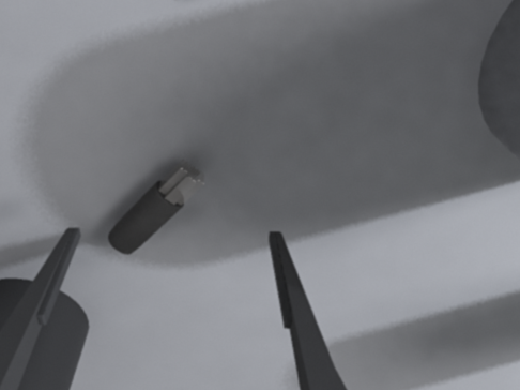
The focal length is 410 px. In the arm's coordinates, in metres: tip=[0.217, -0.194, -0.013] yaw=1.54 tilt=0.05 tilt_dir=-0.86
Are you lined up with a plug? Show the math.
Plug: at (155, 208)
Where the gripper would land: (180, 196)
Error right in the image ≈ -0.010 m
Error up in the image ≈ -0.003 m
Image right, in the arm's axes = (cos(yaw), sin(yaw)) = (cos(1.54), sin(1.54)) = (0.031, 1.000)
Image up, in the arm's axes = (-sin(yaw), cos(yaw)) = (-1.000, 0.031)
Move = error right × image right + error up × image up = -0.010 × (0.031, 1.000) + (-0.003) × (-1.000, 0.031) = (0.003, -0.010) m
New position = tip + move = (0.217, -0.194) + (0.003, -0.010) = (0.220, -0.204) m
Length of the move = √(0.003² + (-0.010)²) = 0.010 m
Lined up (within 0.02 m)? 0.010 < 0.02, so yes
